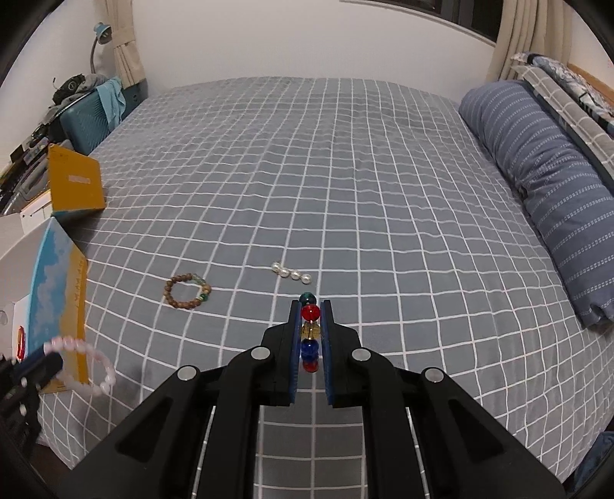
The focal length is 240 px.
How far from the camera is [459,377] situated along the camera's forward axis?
0.205 meters

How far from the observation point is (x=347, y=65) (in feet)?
2.454

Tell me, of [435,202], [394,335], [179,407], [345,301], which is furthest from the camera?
[435,202]

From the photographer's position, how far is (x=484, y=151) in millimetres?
595

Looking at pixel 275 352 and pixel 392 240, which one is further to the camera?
pixel 392 240

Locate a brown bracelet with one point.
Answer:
[188, 290]

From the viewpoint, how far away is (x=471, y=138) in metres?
0.628

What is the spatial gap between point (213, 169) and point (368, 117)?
19.49 inches

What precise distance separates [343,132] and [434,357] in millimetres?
567

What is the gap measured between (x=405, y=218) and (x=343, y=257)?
146 mm

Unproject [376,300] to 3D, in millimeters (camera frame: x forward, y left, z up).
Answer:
(271, -76, -60)

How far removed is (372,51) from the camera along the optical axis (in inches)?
26.81

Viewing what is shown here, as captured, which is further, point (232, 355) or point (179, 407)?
point (232, 355)

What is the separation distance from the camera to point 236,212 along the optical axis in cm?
36.5

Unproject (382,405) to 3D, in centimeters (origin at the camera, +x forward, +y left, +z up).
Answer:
(5.1, -1.8, -4.1)

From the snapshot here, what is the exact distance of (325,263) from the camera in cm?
30.6

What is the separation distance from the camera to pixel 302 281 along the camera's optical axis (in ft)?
0.933

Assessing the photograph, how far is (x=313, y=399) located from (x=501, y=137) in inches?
30.62
